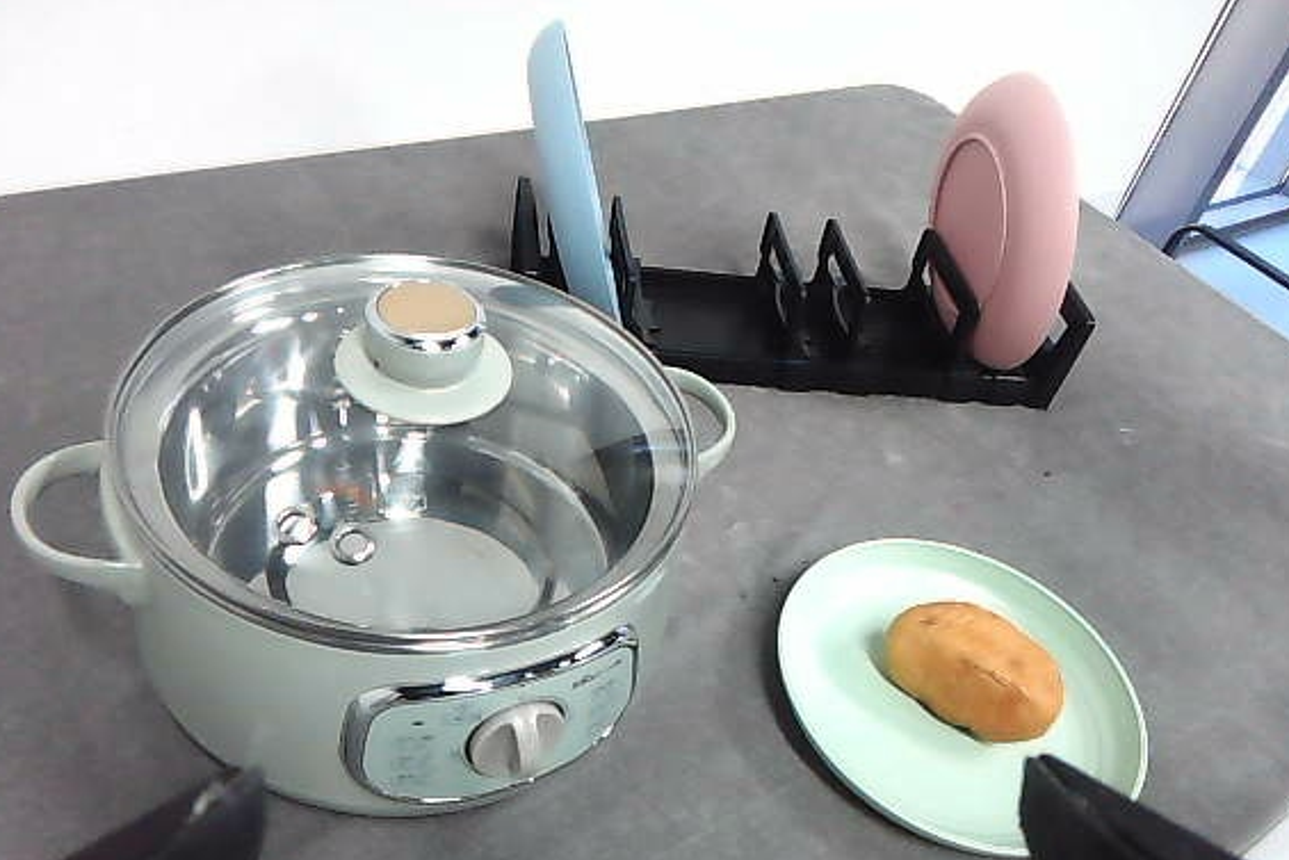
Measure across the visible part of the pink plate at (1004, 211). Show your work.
Real size ≈ 19.2 cm
Edge pixels: (1003, 78), (1003, 368)
Size in pixels = 368 - 78 = 290 px
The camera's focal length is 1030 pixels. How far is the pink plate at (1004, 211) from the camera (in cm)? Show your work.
Distance = focal length × real size / size in pixels = 1030 × 19.2 / 290 = 68.2 cm
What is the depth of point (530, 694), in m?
0.39
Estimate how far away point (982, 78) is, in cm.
130.7
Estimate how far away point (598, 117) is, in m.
1.00
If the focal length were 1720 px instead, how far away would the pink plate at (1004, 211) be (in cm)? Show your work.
Distance = focal length × real size / size in pixels = 1720 × 19.2 / 290 = 113.9 cm
